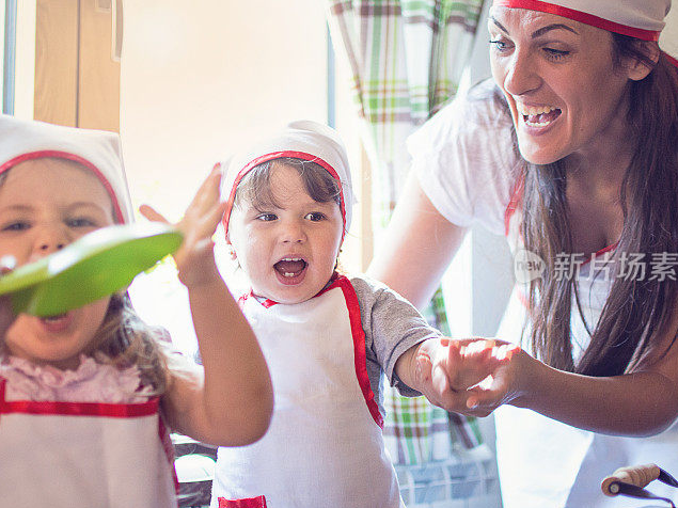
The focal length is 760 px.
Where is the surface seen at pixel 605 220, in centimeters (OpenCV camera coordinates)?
(42, -5, 119)

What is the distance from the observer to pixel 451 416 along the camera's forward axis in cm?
206

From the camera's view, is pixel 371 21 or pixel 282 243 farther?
pixel 371 21

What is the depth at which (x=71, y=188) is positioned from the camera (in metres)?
0.55

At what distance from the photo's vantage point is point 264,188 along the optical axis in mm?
889

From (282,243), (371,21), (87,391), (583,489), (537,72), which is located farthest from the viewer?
(371,21)

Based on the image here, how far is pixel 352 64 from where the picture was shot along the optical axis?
1938 mm

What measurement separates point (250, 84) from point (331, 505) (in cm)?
154

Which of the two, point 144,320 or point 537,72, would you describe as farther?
point 537,72

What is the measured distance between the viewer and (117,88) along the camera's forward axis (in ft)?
4.65

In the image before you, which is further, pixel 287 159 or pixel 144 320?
pixel 287 159

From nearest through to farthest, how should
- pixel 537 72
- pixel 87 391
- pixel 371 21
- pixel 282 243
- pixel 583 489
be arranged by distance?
pixel 87 391
pixel 282 243
pixel 537 72
pixel 583 489
pixel 371 21

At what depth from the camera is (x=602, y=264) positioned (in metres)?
1.15

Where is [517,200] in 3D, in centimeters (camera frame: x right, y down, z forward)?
(29, -9, 125)

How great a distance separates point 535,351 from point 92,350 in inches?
31.0

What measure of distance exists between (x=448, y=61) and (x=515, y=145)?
827mm

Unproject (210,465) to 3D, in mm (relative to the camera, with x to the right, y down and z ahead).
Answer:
(-194, 322, 1142)

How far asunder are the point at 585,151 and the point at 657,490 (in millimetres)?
541

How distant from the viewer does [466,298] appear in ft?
7.23

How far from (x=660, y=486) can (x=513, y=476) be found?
0.77 feet

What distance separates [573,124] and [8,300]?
0.85m

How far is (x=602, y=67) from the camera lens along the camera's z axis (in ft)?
3.42

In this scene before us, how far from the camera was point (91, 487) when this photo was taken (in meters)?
0.53
